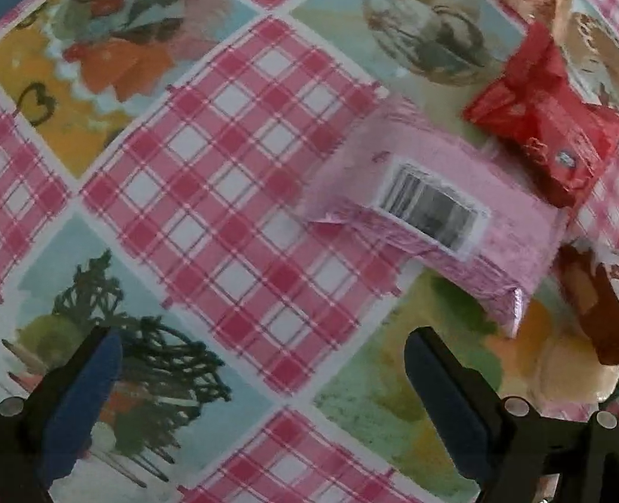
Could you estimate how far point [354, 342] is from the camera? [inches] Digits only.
5.6
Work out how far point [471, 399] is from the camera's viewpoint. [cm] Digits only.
7.8
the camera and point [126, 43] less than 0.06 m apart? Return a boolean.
false
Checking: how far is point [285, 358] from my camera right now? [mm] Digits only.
138
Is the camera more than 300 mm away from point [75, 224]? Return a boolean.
false
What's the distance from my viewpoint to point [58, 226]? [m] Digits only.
0.127
